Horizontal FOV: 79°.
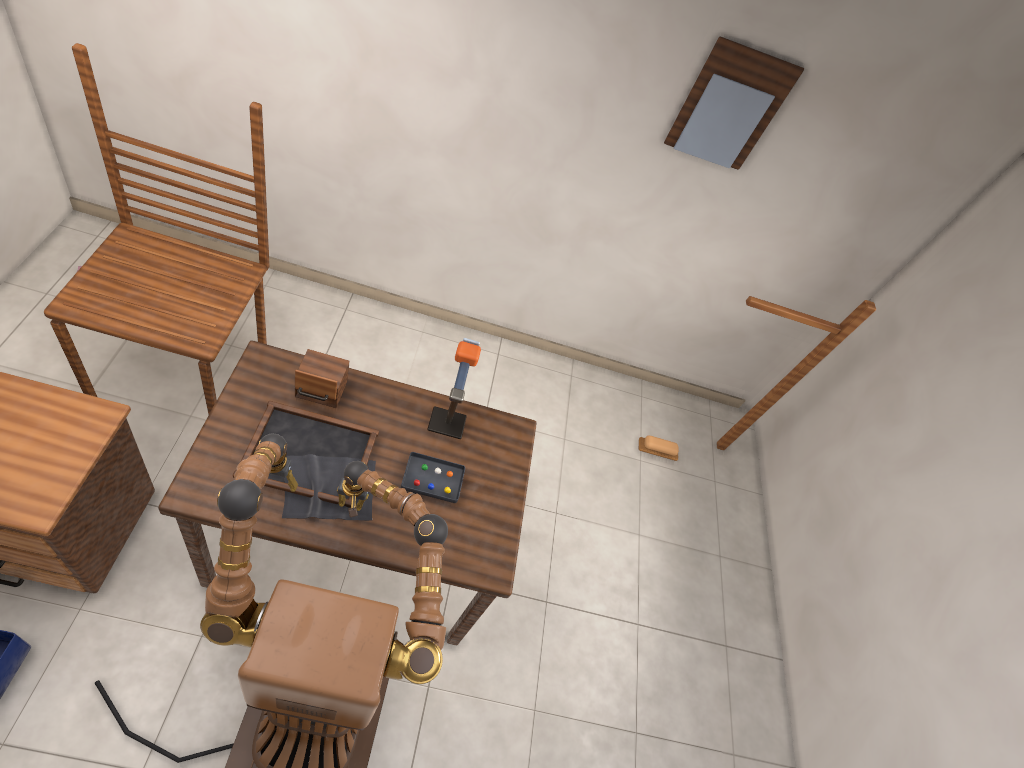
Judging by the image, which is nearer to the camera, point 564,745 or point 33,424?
point 33,424

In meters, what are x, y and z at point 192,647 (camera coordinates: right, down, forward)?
(-1.214, 1.001, 2.370)

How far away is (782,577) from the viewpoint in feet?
10.415

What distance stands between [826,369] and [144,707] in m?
3.398

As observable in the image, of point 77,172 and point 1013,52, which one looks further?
point 77,172

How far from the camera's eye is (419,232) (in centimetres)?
320.4

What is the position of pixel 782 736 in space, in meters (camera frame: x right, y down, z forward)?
(1.207, 1.572, 2.782)

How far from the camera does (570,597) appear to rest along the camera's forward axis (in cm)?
289.1

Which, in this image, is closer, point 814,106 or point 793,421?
point 814,106

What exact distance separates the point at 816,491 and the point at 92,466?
10.129 feet

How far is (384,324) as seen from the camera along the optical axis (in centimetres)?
352.8

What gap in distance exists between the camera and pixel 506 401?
3.446 metres

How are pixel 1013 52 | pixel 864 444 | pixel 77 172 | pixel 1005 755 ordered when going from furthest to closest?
pixel 77 172
pixel 864 444
pixel 1013 52
pixel 1005 755

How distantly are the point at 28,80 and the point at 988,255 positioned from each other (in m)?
4.202

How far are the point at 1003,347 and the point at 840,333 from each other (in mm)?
627

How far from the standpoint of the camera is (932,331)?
266.1 centimetres

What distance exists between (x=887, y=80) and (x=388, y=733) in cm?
309.8

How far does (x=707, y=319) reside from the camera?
338.5 centimetres

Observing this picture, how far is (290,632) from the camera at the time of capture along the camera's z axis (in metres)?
1.461

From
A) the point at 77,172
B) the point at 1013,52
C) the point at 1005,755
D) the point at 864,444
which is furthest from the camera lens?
the point at 77,172

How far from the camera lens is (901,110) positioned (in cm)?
240.5

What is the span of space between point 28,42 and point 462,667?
10.698ft

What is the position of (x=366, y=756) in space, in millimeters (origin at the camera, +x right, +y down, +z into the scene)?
(-514, 1317, 2205)
